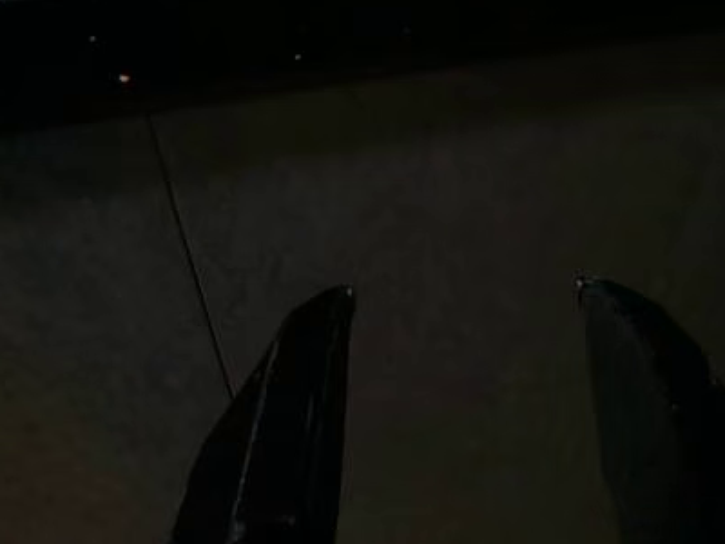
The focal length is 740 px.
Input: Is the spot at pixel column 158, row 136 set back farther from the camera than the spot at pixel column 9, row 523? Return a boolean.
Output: False
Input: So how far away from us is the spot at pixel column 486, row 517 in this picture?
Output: 638 mm
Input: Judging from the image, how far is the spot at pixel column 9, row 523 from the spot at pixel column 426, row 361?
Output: 284 mm
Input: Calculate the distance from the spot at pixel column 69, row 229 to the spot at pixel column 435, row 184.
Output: 181 mm
